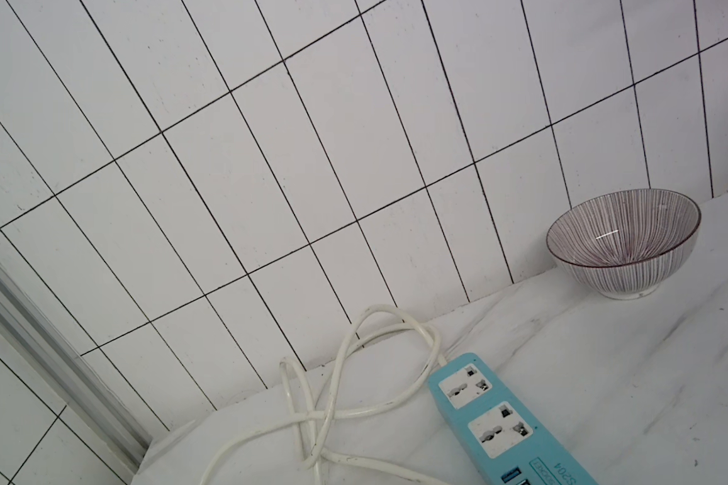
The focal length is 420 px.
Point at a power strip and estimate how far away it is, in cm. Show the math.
Pixel: (526, 463)
Edges: (487, 482), (555, 438)
Apparent size = sqrt((555 - 487)^2 + (482 - 438)^2) = 81 px
Physical size ≈ 4.9 cm
Distance = focal length * physical size / apparent size = 420 * 4.9 / 81 = 25.4 cm
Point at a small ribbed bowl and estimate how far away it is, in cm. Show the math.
Pixel: (623, 241)
Edges: (576, 279), (677, 192)
Apparent size = sqrt((677 - 576)^2 + (279 - 192)^2) = 133 px
Physical size ≈ 11.1 cm
Distance = focal length * physical size / apparent size = 420 * 11.1 / 133 = 35.1 cm
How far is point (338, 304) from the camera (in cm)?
47.7
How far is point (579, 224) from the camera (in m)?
0.400
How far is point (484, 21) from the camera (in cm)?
36.1
